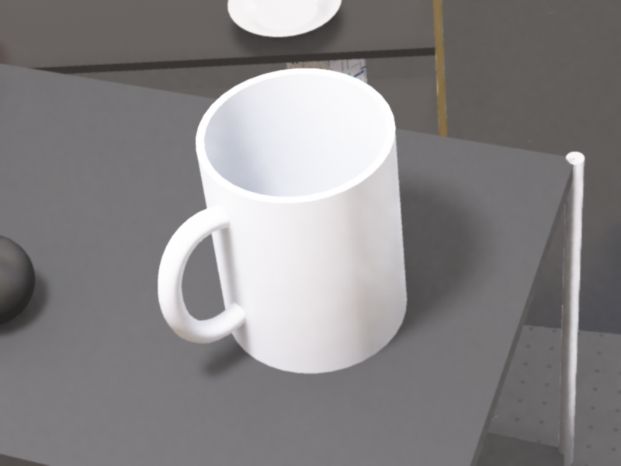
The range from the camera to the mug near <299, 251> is 2.3 feet.
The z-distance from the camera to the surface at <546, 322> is 7.7 feet.
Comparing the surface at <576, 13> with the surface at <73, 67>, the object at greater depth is the surface at <576, 13>.
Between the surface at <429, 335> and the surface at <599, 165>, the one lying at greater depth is the surface at <599, 165>.
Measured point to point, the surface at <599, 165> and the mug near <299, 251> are 6.2 feet apart.
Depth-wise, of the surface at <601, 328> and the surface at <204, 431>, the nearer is the surface at <204, 431>.
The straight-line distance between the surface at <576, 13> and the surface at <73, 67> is 3.3 feet.
